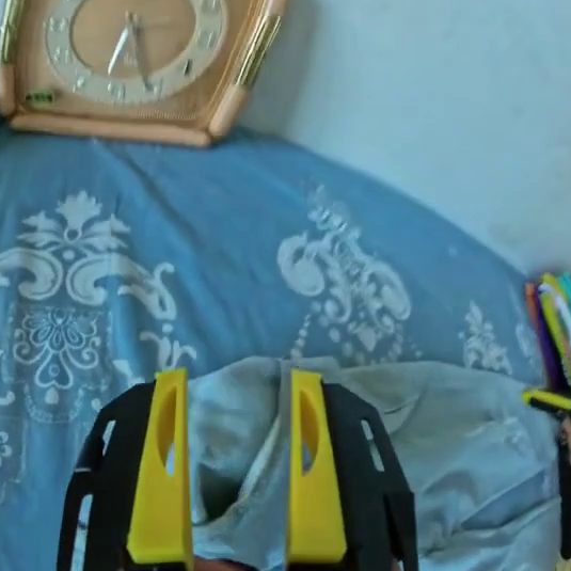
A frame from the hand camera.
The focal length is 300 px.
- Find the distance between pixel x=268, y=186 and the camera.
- 57.2 cm
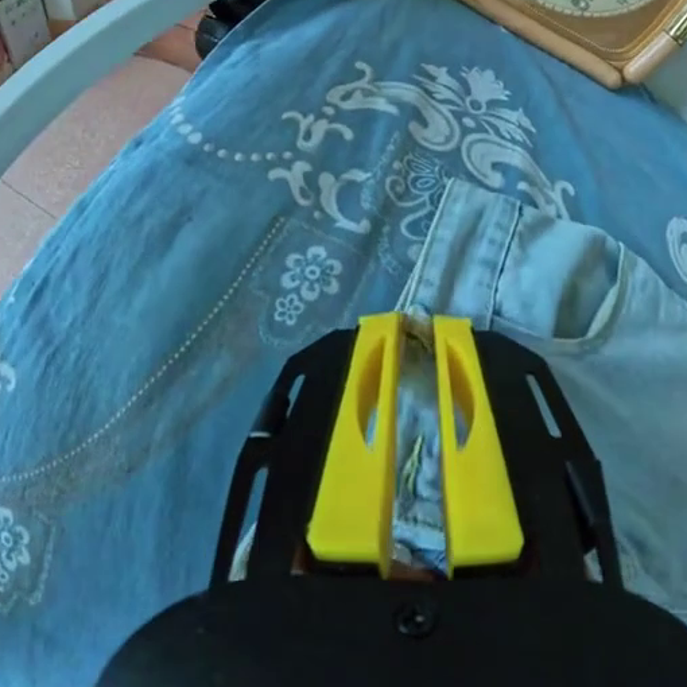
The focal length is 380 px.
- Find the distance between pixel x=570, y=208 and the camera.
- 33.7 cm
